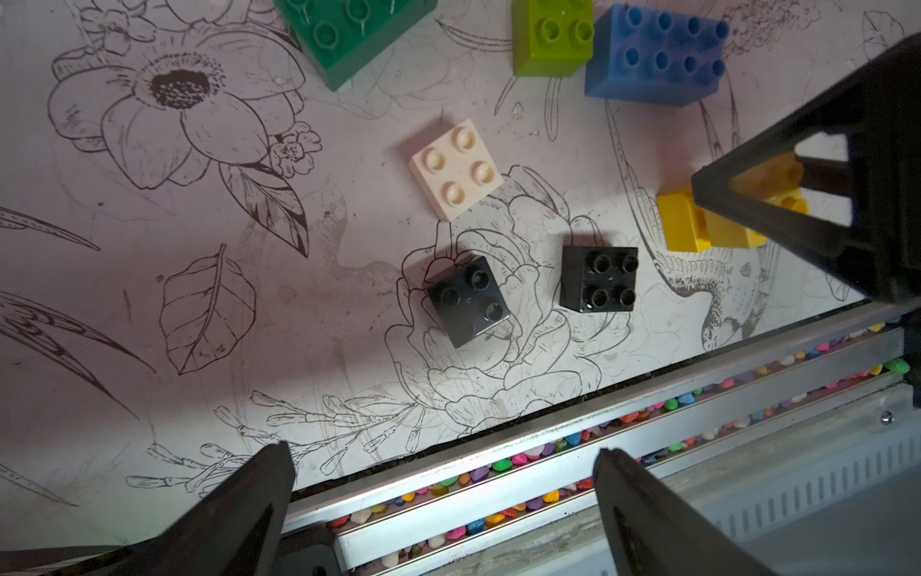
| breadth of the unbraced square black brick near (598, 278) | 37 millimetres |
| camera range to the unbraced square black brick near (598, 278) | 165 millimetres |
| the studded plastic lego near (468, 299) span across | 32 millimetres |
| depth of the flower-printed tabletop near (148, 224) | 143 millimetres |
